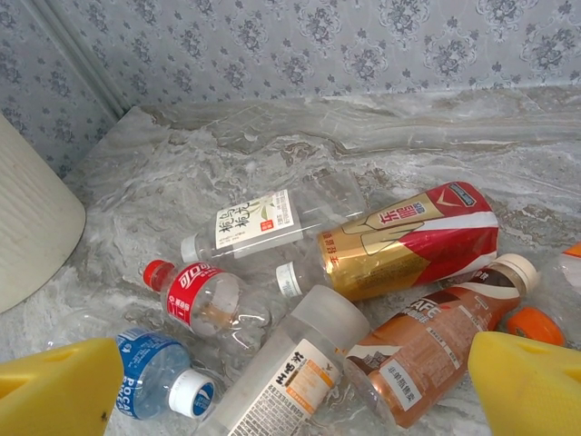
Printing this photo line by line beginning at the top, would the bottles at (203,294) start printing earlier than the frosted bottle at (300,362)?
yes
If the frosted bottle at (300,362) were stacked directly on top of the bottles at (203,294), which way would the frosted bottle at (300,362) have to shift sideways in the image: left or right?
left
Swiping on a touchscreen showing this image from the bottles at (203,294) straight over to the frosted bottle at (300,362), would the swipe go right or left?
right
